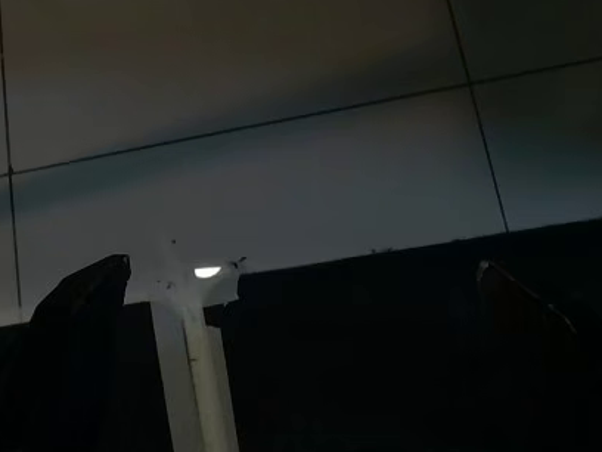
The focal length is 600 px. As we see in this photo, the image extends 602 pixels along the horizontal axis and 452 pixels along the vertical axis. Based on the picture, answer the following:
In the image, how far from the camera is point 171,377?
0.507m

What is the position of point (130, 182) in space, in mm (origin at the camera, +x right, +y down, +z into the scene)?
(-157, -40, 545)

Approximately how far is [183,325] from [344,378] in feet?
0.463

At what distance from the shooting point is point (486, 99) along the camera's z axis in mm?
548

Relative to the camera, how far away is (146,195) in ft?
1.776

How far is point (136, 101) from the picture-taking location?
1.845 ft

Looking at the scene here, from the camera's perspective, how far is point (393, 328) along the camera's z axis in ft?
1.651

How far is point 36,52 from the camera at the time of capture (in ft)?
1.902

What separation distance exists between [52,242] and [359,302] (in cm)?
28.0

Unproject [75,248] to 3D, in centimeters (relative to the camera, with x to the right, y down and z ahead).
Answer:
(-20.4, 2.1, 53.5)

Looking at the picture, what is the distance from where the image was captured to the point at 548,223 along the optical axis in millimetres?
522

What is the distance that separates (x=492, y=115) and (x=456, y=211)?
0.096m

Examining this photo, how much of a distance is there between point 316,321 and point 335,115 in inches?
7.31

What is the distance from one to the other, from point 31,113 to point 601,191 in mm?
527

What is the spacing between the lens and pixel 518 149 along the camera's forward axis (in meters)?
0.537

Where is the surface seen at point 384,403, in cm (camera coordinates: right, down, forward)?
(6.5, 14.0, 49.1)

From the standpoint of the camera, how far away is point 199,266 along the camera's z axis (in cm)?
52.5

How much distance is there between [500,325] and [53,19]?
604 mm
